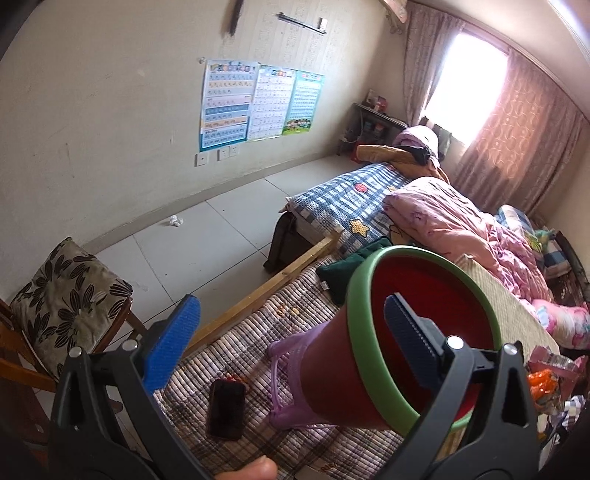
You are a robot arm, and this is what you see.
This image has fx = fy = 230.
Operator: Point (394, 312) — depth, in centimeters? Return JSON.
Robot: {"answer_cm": 9.8}
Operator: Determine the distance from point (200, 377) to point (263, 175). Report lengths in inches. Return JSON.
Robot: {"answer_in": 67.7}
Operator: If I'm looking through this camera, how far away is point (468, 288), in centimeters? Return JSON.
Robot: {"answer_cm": 24.8}
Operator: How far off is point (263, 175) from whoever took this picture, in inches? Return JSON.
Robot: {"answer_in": 76.3}
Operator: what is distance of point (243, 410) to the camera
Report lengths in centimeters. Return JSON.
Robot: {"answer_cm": 41.8}
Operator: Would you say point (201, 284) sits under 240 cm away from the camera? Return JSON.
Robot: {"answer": true}
